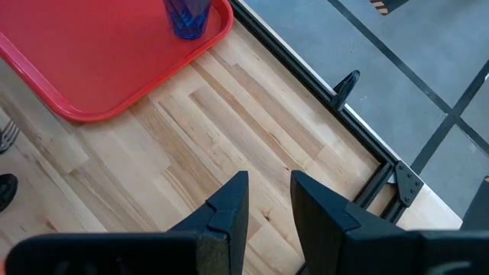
Prompt: what in-plane offset gets the end effector aligned with the tray at (92, 50) in the wrist cam view
[mm] Digits only. Count right and up as positive.
Response: -278, 48

Prompt: what in-plane offset gets the end effector aligned with the dark blue cup at (187, 11) in the wrist cam view
[mm] Digits only. Count right and up as positive.
Response: -109, 106

Prompt: Do I correct left or right to get aligned with the fork at (9, 134)?
Response: left

Prompt: How far forward of the tool tip is the tray at (92, 50), along the tool axis? [mm] Digits only.
Response: 348

Prompt: Project the fingertip-to-dark blue cup at (187, 11) vector onto the approach axis: how long is it? [mm] Digits only.
Response: 337

